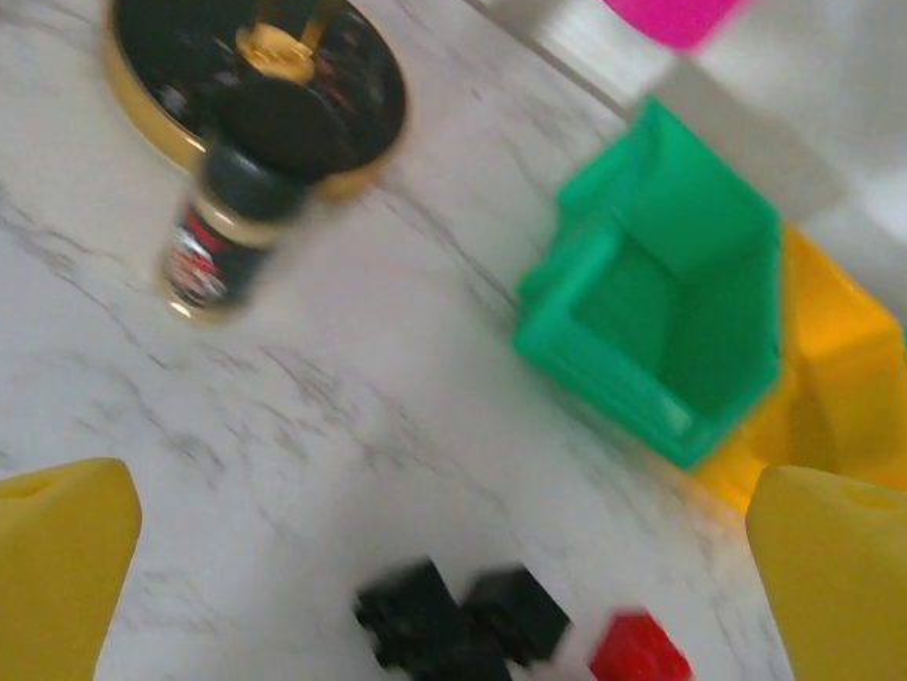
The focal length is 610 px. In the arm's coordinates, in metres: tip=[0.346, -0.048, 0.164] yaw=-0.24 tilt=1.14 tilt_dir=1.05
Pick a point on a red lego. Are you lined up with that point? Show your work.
Red lego: at (636, 655)
Spot straight below the gripper: (211, 585)
Gap right in the picture ~ 0.175 m
Gap up in the picture ~ -0.018 m
Picture right, in the arm's axes = (cos(yaw), sin(yaw)) = (cos(-0.24), sin(-0.24)) = (0.971, -0.238)
Picture up, in the arm's axes = (-sin(yaw), cos(yaw)) = (0.238, 0.971)
Move = gap right * picture right + gap up * picture up = 0.175 * (0.971, -0.238) + (-0.018) * (0.238, 0.971) = (0.166, -0.059) m
Target = tip + move = (0.346, -0.048) + (0.166, -0.059) = (0.512, -0.107) m
Length of the move = sqrt(0.166**2 + (-0.059)**2) = 0.176 m
Lined up (within 0.02 m)? 0.176 >= 0.02, so no
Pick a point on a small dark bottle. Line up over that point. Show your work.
Small dark bottle: at (236, 222)
Spot straight below the gripper: (211, 585)
Gap right in the picture ~ -0.029 m (measured in the arm's xy plane; from this camera angle, the point appears right of the landing spot)
Gap up in the picture ~ 0.095 m
Picture right, in the arm's axes = (cos(yaw), sin(yaw)) = (cos(-0.24), sin(-0.24)) = (0.971, -0.238)
Picture up, in the arm's axes = (-sin(yaw), cos(yaw)) = (0.238, 0.971)
Move = gap right * picture right + gap up * picture up = -0.029 * (0.971, -0.238) + 0.095 * (0.238, 0.971) = (-0.006, 0.099) m
Target = tip + move = (0.346, -0.048) + (-0.006, 0.099) = (0.340, 0.051) m
Length of the move = sqrt((-0.006)**2 + 0.099**2) = 0.099 m
Lined up before the move (within 0.02 m)? 0.099 >= 0.02, so no
